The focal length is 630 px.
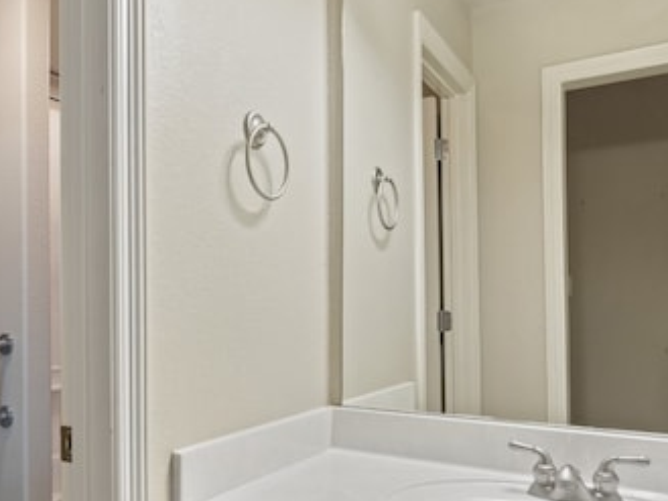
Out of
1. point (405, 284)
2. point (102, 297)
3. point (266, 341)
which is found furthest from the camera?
point (405, 284)

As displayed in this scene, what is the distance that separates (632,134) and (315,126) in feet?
2.19

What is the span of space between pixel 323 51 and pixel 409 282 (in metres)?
0.59

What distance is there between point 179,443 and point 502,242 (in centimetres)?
83

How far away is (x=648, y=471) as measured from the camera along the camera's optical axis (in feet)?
3.81

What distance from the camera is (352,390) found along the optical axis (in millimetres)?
1487

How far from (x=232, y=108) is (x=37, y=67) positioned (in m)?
1.41

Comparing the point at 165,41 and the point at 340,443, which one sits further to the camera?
the point at 340,443

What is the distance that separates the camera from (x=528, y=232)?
55.8 inches

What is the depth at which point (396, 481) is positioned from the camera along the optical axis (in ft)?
3.91

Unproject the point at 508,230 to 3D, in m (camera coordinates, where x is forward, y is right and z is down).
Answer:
(1.44, 0.38, -0.04)

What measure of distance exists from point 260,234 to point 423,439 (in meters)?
0.57

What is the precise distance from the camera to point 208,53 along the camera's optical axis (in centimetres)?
117

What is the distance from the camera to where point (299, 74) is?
1465mm

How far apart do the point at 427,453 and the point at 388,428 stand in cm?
10

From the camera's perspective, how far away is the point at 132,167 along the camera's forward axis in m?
0.98

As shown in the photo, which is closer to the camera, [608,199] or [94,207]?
[94,207]

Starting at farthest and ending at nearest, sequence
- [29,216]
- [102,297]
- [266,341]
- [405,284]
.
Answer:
[29,216], [405,284], [266,341], [102,297]

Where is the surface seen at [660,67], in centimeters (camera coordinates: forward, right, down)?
(133, 62, -34)

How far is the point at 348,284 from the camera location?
1.53m

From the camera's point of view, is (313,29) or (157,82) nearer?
(157,82)

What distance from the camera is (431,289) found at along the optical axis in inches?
59.0

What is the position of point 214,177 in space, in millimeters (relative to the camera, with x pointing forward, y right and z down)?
(1155, -222, -130)
